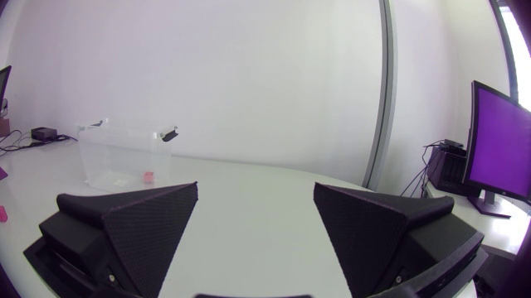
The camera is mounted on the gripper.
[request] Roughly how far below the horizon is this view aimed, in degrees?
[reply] 13
